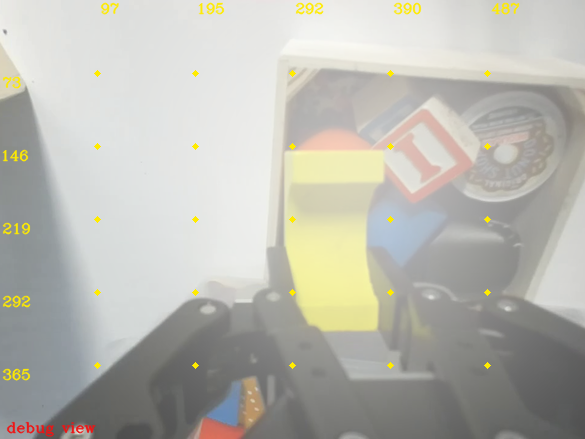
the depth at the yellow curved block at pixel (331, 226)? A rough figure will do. ~0.17 meters
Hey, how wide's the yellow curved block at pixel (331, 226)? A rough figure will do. ~0.03 meters
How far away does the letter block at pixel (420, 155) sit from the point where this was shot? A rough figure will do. ~0.18 meters
